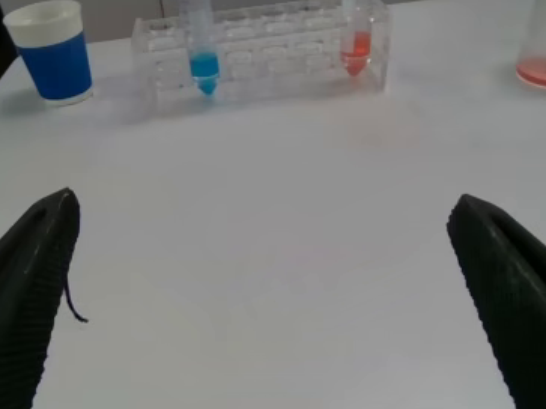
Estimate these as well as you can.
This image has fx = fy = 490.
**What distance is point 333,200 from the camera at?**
362 mm

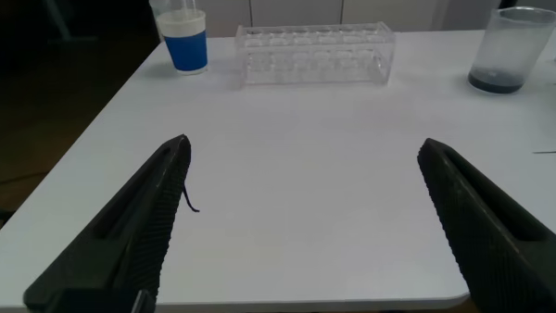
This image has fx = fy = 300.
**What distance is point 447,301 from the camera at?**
224 mm

